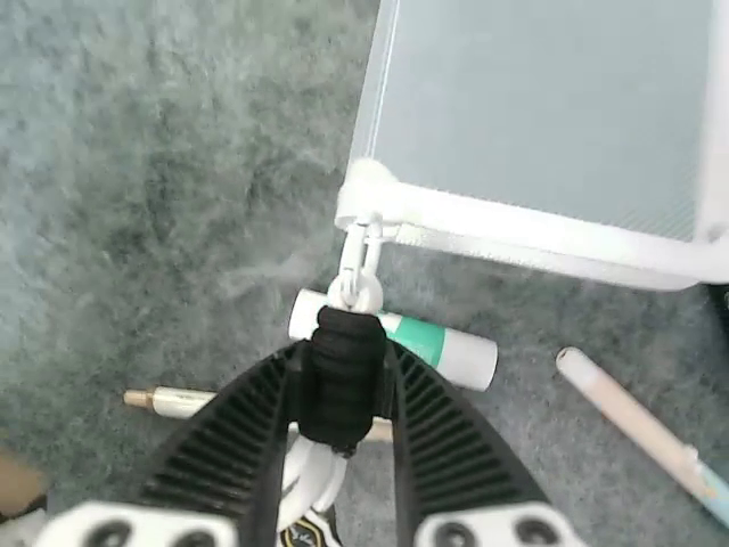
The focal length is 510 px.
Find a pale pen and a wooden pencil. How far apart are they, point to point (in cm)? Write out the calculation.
Pale pen: pixel (637, 425), depth ≈ 20.8 cm
Wooden pencil: pixel (170, 401), depth ≈ 21.4 cm
Difference across the image ≈ 19.1 cm
Depth difference = 21.4 - 20.8 = 0.6 cm
Straight-line distance = sqrt(difference across the image^2 + depth difference^2) = sqrt(19.1^2 + 0.6^2) = 19.1 cm
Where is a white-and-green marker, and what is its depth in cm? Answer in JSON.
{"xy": [423, 341], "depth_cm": 20.0}
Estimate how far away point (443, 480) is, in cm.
8.9
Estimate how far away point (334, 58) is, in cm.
21.0
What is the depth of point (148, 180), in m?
0.21
